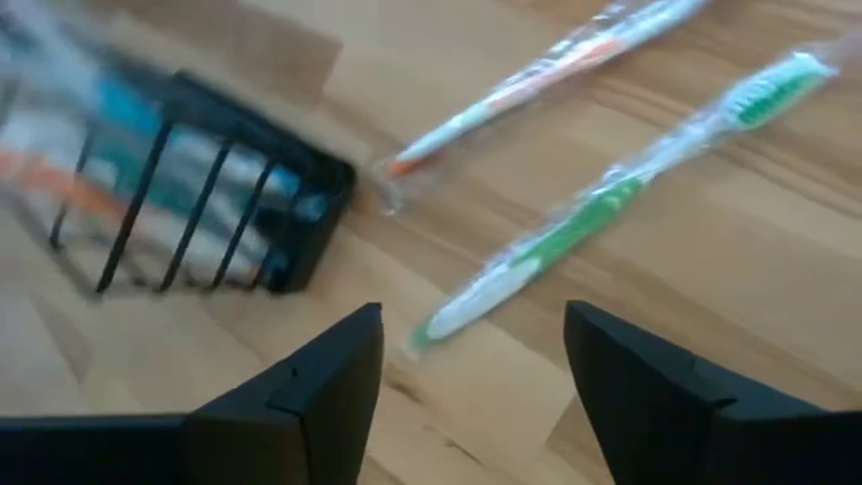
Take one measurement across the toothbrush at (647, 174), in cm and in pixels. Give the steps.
True size: about 19.4 cm
Opposite edges: (413, 334), (819, 58)
Size in the image = sqrt((819 - 413)^2 + (334 - 58)^2) = 491 px
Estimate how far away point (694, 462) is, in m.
0.061
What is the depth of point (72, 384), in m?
0.329
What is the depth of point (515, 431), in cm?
19.0
